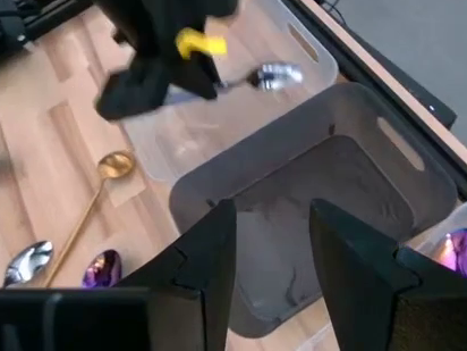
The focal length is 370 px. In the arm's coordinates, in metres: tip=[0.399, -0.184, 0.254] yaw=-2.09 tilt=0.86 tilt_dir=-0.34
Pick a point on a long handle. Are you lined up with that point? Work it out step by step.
Long handle: at (88, 210)
Where the gripper would land, going straight down: (311, 296)
Gap right in the picture ≈ -0.233 m
Gap up in the picture ≈ 0.091 m
Picture right, in the arm's axes = (cos(yaw), sin(yaw)) = (cos(-2.09), sin(-2.09)) = (-0.496, -0.868)
Picture up, in the arm's axes = (-sin(yaw), cos(yaw)) = (0.868, -0.496)
Move = gap right × picture right + gap up × picture up = -0.233 × (-0.496, -0.868) + 0.091 × (0.868, -0.496) = (0.195, 0.157) m
Goal = tip + move = (0.399, -0.184) + (0.195, 0.157) = (0.594, -0.027) m
Distance to move = √(0.195² + 0.157²) = 0.250 m
Lined up (within 0.02 m)? 0.250 ≥ 0.02, so no
